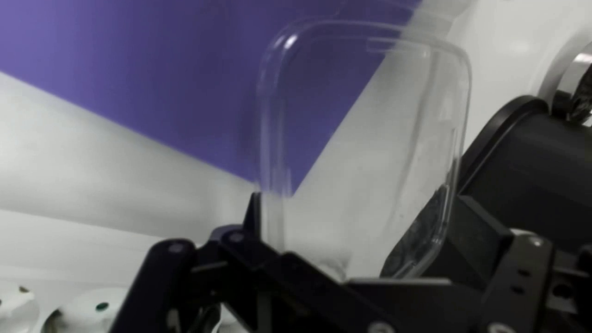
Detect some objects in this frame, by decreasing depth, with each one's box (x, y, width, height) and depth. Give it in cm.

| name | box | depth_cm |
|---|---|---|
| black plastic part | [447, 96, 145, 192] | 32.9 |
| purple sheet | [0, 0, 413, 188] | 16.4 |

